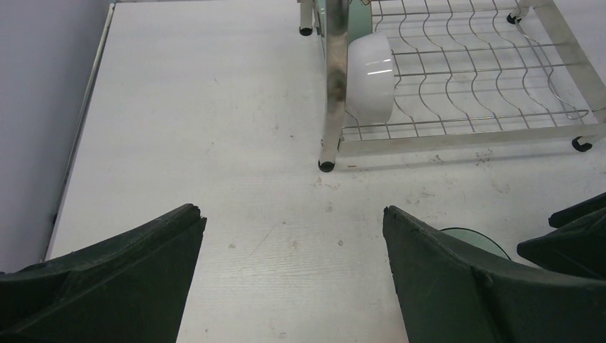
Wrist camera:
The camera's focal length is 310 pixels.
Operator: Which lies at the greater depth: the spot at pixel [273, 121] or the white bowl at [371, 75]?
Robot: the spot at pixel [273, 121]
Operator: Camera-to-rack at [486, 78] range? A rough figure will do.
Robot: 50 cm
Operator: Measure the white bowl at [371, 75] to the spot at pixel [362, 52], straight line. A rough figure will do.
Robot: 3 cm
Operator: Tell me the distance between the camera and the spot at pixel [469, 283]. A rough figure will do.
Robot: 7 cm
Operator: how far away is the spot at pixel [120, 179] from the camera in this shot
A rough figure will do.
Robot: 42 cm
